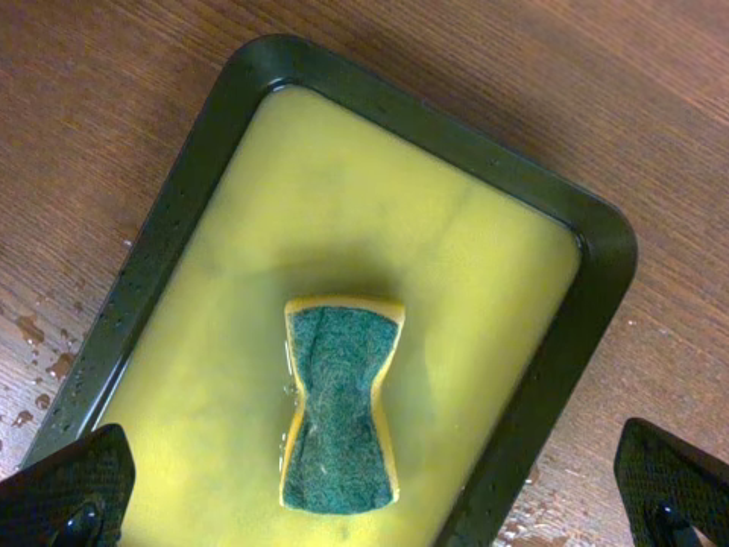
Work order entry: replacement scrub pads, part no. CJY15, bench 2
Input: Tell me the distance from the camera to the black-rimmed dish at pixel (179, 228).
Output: I'd estimate 225 mm.
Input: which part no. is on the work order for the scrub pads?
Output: Part no. CJY15
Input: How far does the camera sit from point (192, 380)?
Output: Maybe 241 mm.
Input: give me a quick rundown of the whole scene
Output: A dark tray with a yellowish interior lies at an angle on a brown wood-grain surface, and a sponge with a green scrub face rests in it. There are wet drops on the wood beside the tray. Two dark gripper fingertips poke in at the lower left and lower right.
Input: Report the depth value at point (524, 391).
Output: Looks like 231 mm.
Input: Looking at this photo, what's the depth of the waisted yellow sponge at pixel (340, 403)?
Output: Looks like 212 mm.
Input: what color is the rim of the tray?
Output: The tray's rim is black.
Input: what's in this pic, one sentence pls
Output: A narrow-waisted scrub sponge sits in a dark-rimmed tray of cloudy yellowish liquid on a wooden surface, with dark gripper tips at the bottom corners.
